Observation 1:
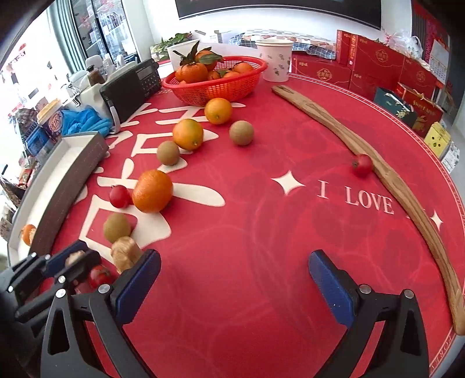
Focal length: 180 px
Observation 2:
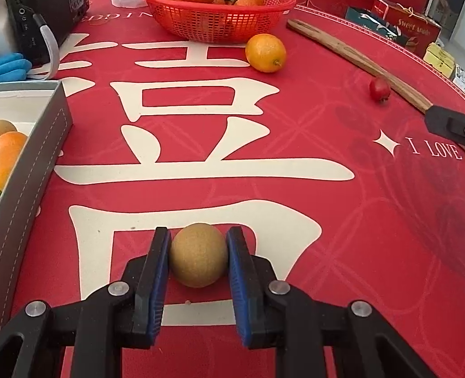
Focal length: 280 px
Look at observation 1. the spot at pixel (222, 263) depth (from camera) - 118 mm.
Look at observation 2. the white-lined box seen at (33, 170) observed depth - 114 mm.
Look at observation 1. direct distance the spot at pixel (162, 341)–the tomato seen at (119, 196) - 129 mm.
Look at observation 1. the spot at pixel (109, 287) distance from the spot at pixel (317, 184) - 164 mm.
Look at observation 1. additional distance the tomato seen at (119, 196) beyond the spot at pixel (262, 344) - 60 mm.
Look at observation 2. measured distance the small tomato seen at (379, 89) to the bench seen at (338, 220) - 142 mm.
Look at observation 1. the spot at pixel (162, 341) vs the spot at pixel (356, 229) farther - The spot at pixel (356, 229).
